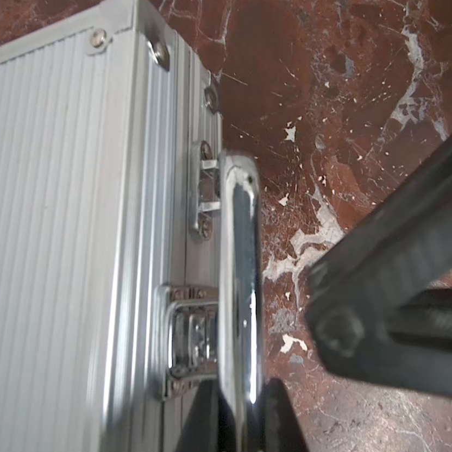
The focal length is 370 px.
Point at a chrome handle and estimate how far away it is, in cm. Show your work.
Position in the image: (242, 342)
Edge pixels: (217, 336), (262, 335)
Span in pixels = √((262 - 217)² + (336 - 335)²) = 45 px
Actual span ≈ 1.1 cm
Depth = focal length × actual span / span in pixels = 370 × 1.1 / 45 = 9.0 cm
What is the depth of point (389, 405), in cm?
23.0
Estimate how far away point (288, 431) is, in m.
0.074
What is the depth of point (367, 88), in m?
0.295
